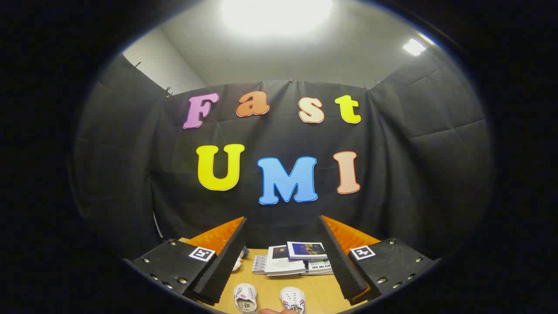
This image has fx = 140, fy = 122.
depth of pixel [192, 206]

78.3 cm

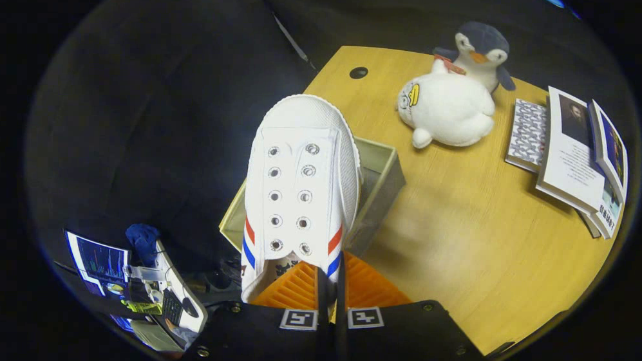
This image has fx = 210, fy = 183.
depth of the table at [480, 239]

28.5 cm

